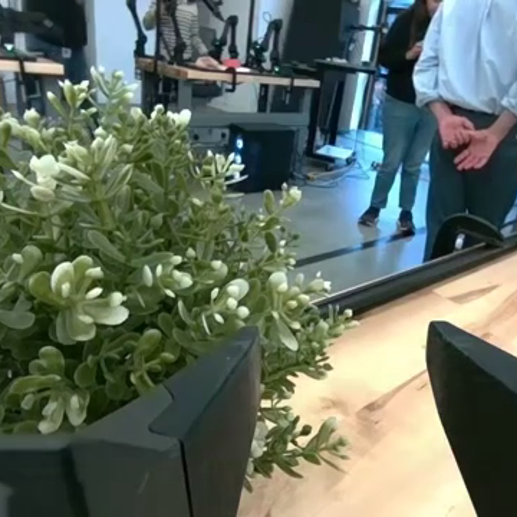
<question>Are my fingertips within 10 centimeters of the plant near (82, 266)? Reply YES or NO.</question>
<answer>YES.</answer>
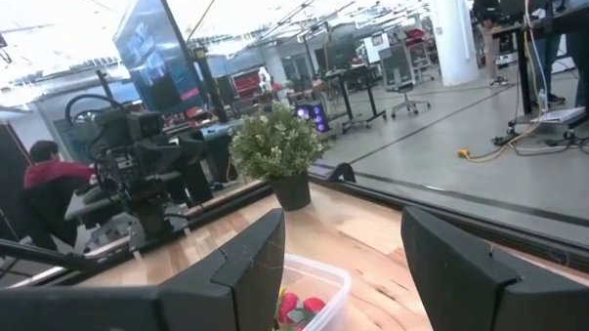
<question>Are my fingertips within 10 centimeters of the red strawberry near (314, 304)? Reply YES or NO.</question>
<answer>NO.</answer>
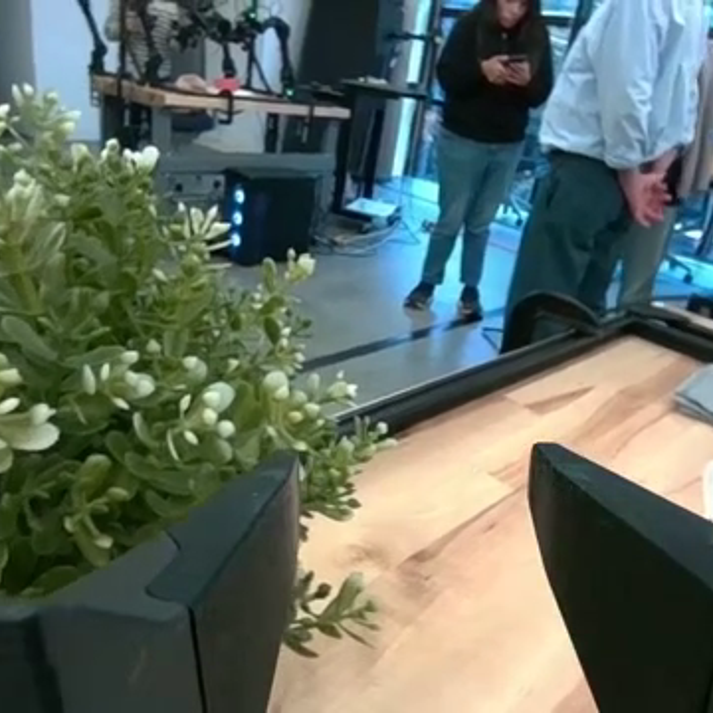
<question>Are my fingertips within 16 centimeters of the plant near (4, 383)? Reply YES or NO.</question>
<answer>YES.</answer>
